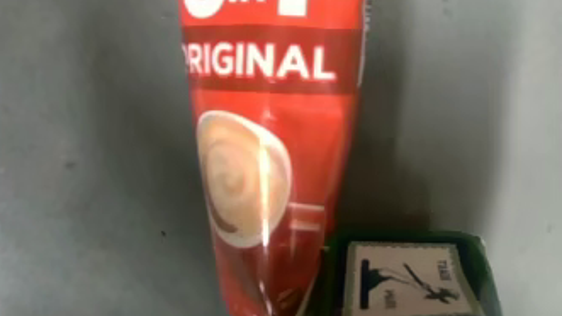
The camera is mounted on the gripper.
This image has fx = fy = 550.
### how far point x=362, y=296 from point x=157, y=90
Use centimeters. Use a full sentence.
From point x=362, y=296 to point x=157, y=90 it is 4.2 cm.

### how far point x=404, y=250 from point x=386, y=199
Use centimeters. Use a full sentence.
From point x=404, y=250 to point x=386, y=199 it is 1.0 cm.

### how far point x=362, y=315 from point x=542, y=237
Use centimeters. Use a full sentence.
From point x=362, y=315 to point x=542, y=237 it is 4.3 cm.

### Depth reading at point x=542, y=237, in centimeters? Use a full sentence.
Point x=542, y=237 sits 9.4 cm from the camera.

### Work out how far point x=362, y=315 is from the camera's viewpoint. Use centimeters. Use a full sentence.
Point x=362, y=315 is at a depth of 7.2 cm.

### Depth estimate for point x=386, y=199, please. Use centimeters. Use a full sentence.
The distance between the lens and point x=386, y=199 is 9.2 cm.

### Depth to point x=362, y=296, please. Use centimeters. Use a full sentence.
From where the picture was taken, point x=362, y=296 is about 7.5 cm away.

